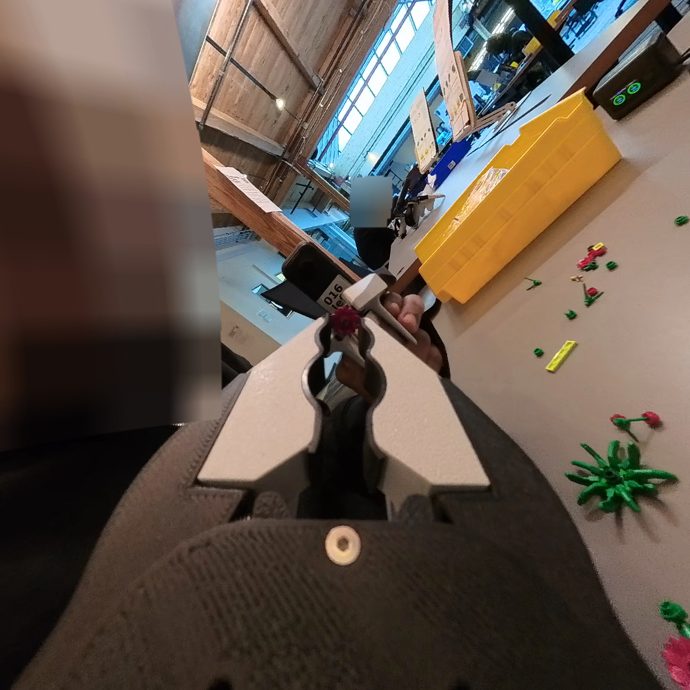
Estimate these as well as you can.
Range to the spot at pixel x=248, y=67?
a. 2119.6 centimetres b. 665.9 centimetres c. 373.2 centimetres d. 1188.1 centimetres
c
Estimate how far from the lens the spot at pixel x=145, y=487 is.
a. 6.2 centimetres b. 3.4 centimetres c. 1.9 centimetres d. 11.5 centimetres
a
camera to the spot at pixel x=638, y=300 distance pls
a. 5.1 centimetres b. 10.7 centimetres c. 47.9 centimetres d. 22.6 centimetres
d
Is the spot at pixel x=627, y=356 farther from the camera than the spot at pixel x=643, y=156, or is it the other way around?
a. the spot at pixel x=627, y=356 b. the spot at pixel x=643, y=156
b
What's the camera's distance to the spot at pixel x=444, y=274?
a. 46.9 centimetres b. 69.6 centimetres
a
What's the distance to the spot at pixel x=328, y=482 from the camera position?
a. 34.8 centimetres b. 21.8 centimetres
a
